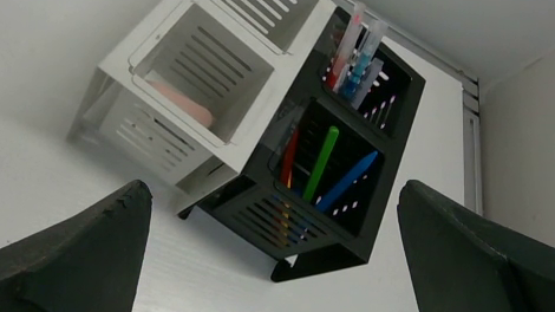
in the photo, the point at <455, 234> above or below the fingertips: Below.
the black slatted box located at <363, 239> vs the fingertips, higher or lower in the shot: Lower.
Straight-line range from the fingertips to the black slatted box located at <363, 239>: 20 cm.
